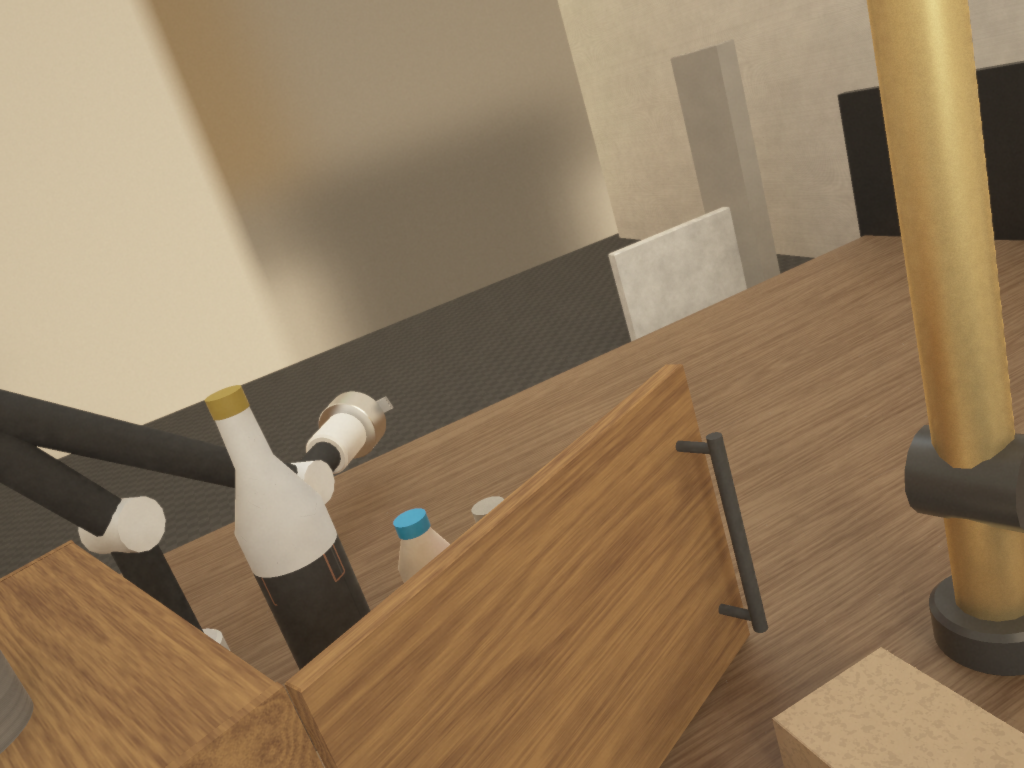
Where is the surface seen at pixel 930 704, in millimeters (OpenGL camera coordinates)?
(246, -188, -474)

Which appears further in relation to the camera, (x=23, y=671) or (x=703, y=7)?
(x=703, y=7)

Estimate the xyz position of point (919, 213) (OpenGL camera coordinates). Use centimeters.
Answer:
(23.2, 9.7, -45.9)

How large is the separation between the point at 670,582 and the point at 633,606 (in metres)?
0.045

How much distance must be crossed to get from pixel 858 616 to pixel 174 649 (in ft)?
1.637

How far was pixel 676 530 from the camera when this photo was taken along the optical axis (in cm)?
56.6

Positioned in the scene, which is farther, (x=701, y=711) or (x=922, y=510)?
(x=701, y=711)

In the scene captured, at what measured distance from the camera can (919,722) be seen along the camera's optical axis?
0.465m

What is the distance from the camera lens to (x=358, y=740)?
372mm

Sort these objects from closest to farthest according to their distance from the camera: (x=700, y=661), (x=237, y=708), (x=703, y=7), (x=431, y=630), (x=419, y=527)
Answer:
1. (x=237, y=708)
2. (x=431, y=630)
3. (x=700, y=661)
4. (x=419, y=527)
5. (x=703, y=7)

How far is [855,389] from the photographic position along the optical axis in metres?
0.991

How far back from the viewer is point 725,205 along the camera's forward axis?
3.200 m

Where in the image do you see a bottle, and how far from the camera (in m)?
[287,537], 0.651 m

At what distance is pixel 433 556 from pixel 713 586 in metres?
0.240

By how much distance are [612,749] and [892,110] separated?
417 millimetres

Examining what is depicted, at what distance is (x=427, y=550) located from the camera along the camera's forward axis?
0.702 meters

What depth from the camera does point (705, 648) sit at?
0.596 m

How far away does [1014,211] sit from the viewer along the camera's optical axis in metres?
1.284
